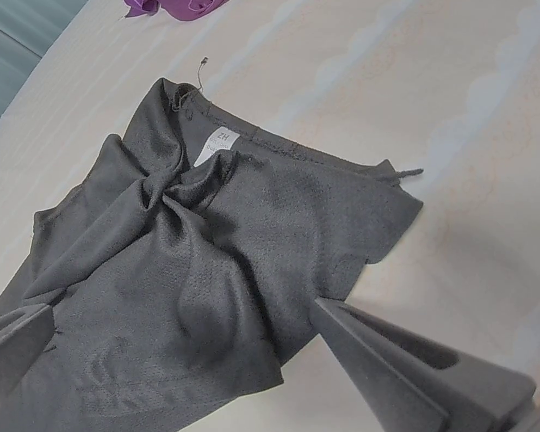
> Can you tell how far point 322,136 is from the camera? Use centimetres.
14.4 centimetres
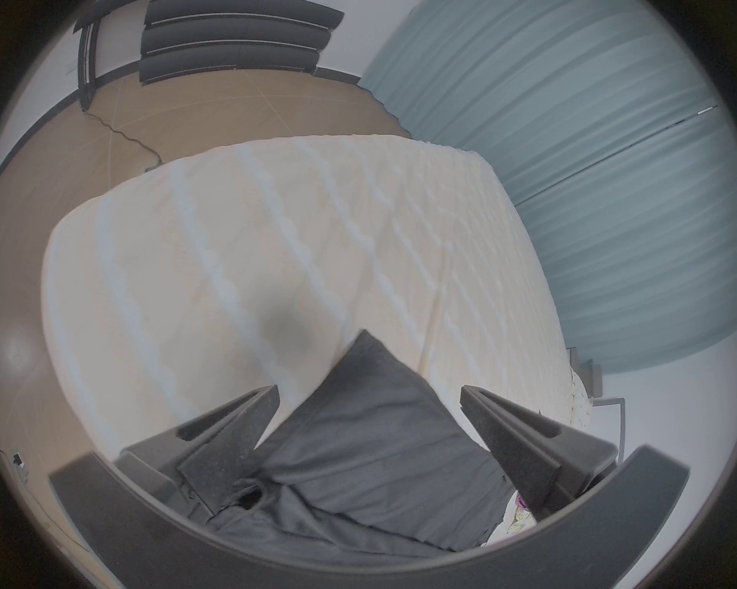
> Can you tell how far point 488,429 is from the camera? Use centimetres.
6.4 centimetres
